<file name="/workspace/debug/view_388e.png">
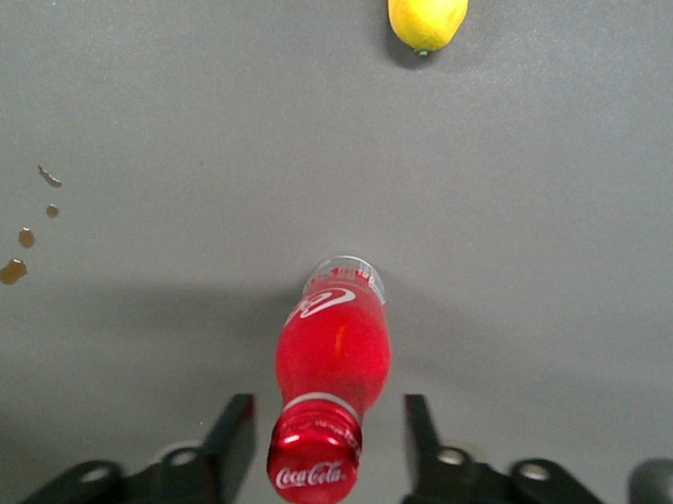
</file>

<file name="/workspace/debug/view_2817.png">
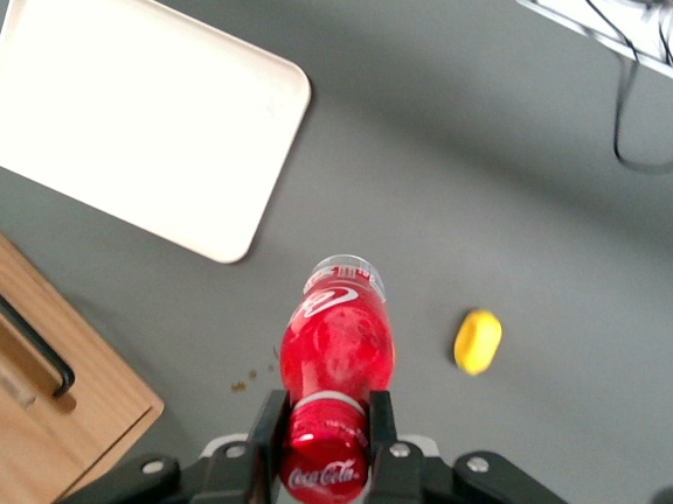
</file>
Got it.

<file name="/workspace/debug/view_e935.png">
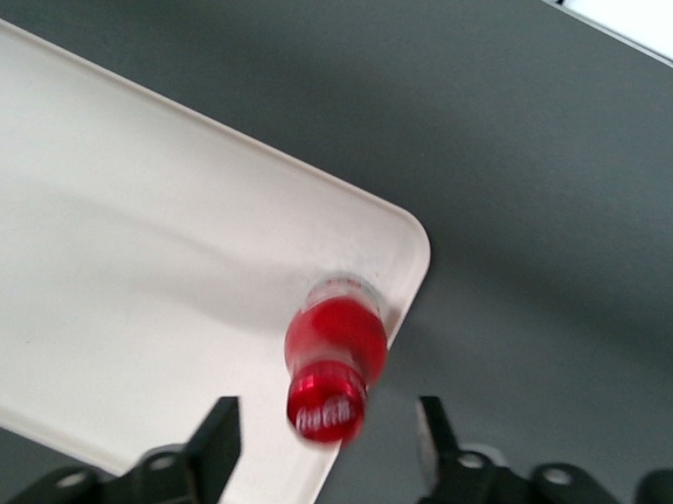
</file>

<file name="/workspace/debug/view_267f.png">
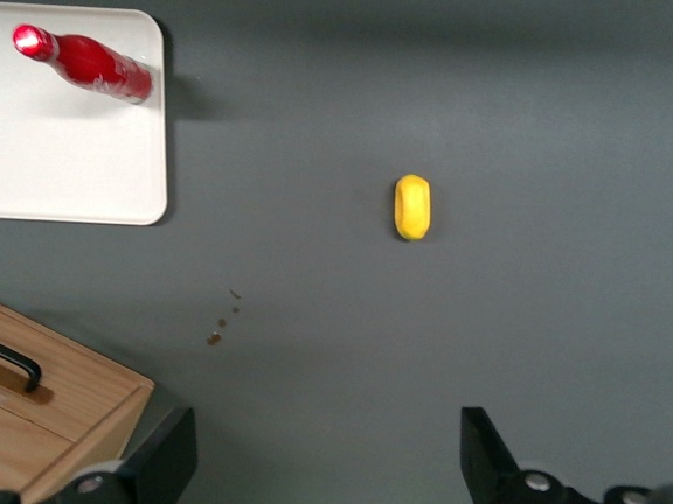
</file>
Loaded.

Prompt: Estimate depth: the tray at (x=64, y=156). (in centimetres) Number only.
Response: 60.4

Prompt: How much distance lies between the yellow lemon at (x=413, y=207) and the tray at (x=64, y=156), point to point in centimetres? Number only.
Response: 46.1

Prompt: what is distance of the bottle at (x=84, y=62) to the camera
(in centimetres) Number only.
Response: 45.7

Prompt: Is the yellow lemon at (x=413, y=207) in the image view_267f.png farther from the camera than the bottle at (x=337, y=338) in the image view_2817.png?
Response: yes

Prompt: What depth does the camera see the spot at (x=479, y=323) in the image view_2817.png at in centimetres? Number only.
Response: 56.0

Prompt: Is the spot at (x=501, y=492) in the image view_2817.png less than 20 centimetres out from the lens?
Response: yes

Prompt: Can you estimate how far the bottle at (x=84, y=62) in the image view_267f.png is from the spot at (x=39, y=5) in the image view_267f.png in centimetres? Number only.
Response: 20.4

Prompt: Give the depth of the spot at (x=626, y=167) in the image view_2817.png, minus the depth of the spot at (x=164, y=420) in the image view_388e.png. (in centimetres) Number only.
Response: 22.4

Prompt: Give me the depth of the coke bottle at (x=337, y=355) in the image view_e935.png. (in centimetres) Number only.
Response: 17.2

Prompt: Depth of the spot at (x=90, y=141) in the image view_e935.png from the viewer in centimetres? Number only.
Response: 32.6

